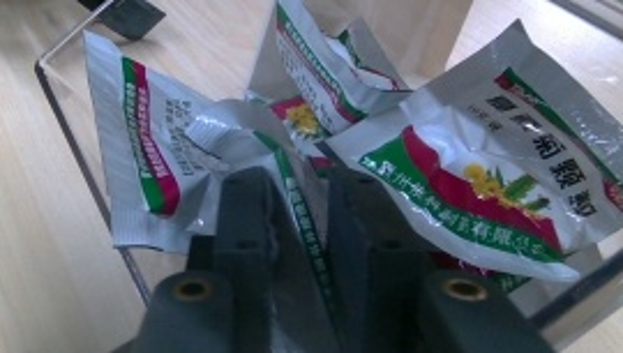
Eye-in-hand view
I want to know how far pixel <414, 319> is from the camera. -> 77 mm
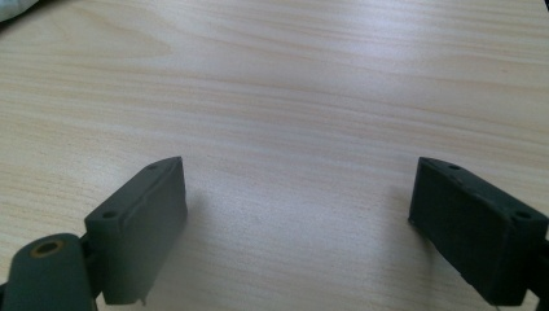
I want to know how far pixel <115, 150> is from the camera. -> 117 mm
